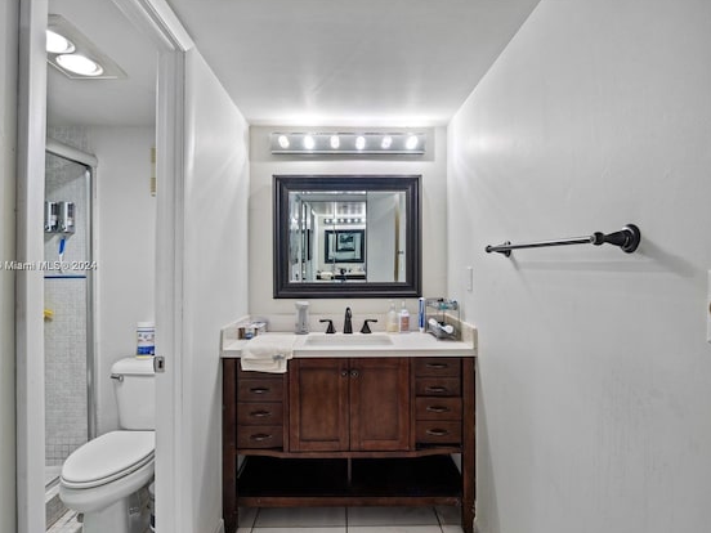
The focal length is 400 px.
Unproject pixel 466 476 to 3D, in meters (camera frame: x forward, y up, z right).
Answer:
(1.99, -1.05, 0.55)

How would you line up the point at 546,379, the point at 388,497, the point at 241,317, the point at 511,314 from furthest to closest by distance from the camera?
1. the point at 241,317
2. the point at 388,497
3. the point at 511,314
4. the point at 546,379

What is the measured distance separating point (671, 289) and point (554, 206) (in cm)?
49

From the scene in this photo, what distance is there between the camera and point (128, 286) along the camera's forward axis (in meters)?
2.21

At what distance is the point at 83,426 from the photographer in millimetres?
2181

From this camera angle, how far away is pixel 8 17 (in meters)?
0.72

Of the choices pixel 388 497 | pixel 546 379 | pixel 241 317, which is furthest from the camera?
pixel 241 317

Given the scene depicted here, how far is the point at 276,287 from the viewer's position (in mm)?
2560

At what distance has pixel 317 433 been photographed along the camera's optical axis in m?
2.00

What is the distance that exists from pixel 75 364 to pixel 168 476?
3.20ft

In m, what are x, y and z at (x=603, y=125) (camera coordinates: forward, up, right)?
(1.01, 0.35, 0.62)

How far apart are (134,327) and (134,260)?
39cm

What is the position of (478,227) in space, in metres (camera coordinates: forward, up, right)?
(1.95, 0.19, 0.60)

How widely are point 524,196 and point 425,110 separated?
3.63ft

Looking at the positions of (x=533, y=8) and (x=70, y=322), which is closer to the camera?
(x=533, y=8)

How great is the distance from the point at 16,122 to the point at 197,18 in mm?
934

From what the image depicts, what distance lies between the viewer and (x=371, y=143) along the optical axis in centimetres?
250

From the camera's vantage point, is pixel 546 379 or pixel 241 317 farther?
pixel 241 317

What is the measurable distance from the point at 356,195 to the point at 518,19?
1368 millimetres

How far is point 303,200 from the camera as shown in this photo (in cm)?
260

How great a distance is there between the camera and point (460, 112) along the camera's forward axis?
7.45 feet

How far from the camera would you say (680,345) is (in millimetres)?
785

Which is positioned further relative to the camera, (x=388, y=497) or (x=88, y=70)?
(x=388, y=497)
